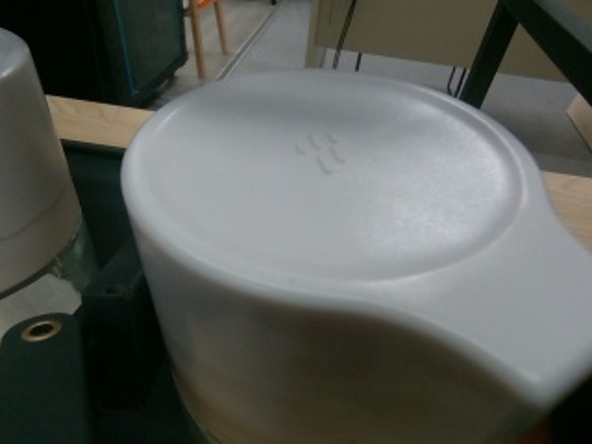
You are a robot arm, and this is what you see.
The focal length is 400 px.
how far past point column 389, row 313 is point column 89, row 330, depth-wise
By about 2.9 cm.

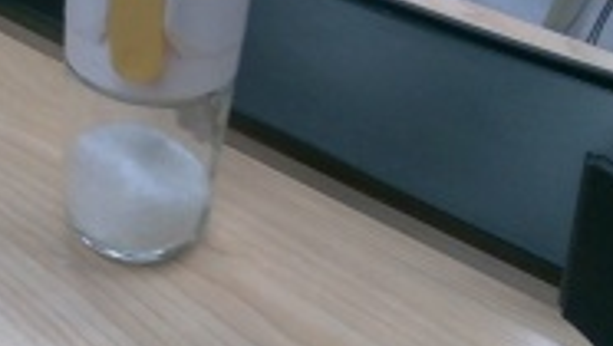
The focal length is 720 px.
how far past point column 512, row 334 is point column 413, row 37, depth-wise
By about 16.7 cm.

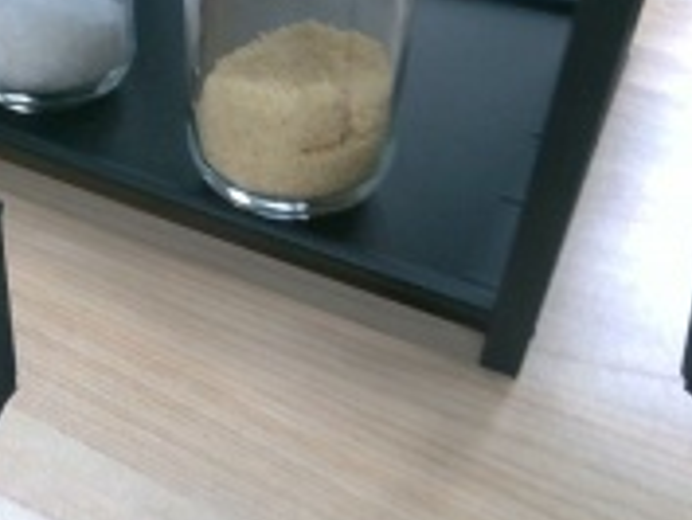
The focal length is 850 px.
how far past point column 557, row 475 is point column 84, row 158, depth-wise
By about 4.4 cm.

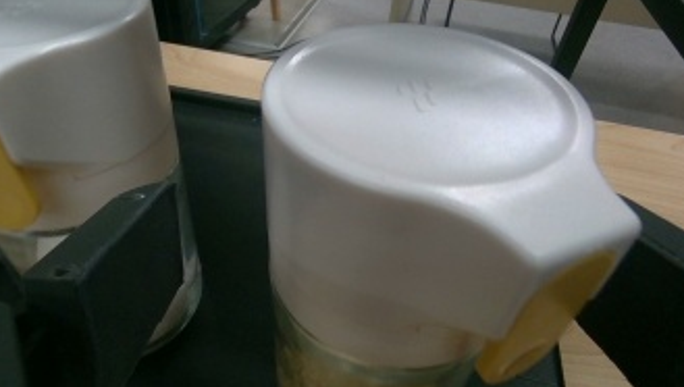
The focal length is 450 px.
how far past point column 366, row 367 is point column 221, row 57, depth-wise
By about 26.8 cm.

